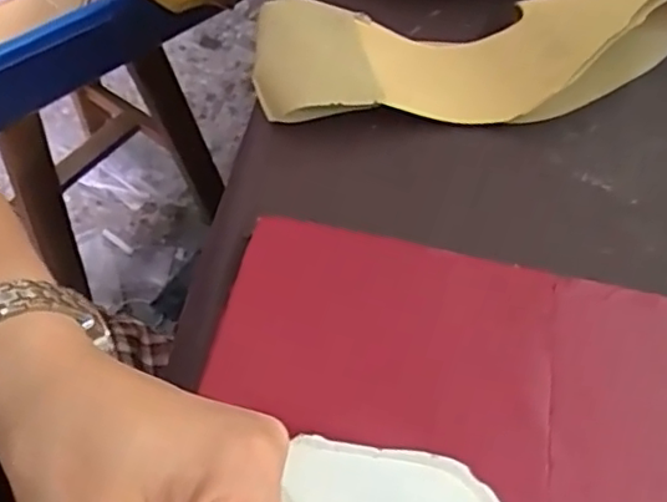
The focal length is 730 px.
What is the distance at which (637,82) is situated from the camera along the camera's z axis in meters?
0.443

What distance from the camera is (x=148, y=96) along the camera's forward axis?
3.068ft

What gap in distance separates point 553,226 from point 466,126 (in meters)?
0.075

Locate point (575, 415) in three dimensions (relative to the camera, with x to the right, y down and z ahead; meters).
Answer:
(0.102, 0.069, 0.309)

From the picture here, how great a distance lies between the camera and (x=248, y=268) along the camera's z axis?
34.6 centimetres

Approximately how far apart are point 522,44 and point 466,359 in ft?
0.660

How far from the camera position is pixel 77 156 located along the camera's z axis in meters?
1.135

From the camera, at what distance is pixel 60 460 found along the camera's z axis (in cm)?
19.8

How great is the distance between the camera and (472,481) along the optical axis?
0.290 meters

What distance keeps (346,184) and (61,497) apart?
0.839ft

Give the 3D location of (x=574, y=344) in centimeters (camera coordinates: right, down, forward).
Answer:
(10.7, 4.2, 32.6)

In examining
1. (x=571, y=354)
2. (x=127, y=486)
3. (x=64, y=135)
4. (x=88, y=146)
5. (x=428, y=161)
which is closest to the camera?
(x=127, y=486)

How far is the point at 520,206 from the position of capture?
1.331ft

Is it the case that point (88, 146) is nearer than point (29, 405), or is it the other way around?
point (29, 405)

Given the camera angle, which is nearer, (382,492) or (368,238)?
(382,492)

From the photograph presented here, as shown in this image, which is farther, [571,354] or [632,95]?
[632,95]

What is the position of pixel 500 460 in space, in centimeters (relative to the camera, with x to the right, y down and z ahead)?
(6.7, 8.4, 29.5)

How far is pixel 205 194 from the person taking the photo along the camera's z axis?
3.620 ft

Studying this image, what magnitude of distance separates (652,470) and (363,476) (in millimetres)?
118

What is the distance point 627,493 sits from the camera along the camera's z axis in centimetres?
29.2

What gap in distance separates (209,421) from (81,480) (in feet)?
0.122

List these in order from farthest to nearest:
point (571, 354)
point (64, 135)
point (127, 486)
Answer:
point (64, 135) > point (571, 354) > point (127, 486)

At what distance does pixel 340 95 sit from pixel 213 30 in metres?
1.099
